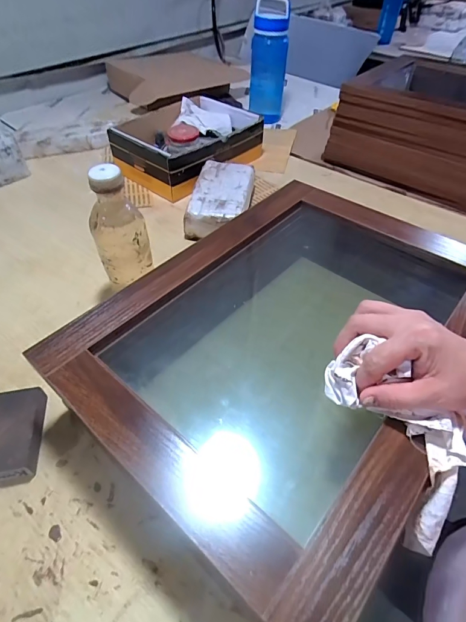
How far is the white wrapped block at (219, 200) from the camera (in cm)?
72.3
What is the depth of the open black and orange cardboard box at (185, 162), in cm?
85.0
